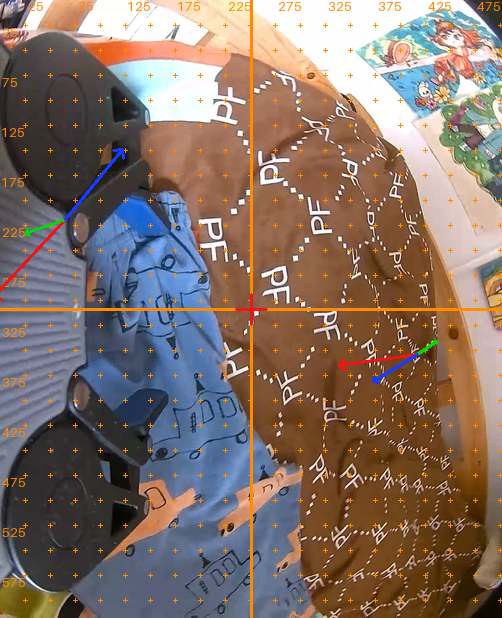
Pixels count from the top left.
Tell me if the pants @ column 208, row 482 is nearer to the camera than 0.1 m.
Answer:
No.
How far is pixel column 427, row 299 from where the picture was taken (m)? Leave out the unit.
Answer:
0.347
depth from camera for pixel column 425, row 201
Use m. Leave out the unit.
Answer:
0.429
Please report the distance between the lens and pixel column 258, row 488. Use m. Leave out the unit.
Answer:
0.205
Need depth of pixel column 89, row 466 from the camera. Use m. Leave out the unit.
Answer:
0.057
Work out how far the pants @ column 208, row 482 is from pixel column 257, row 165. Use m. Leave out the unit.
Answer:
0.244
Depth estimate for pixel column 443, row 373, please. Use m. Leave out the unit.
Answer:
0.411
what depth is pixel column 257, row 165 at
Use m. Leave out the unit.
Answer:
0.196
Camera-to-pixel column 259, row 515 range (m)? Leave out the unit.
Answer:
0.208
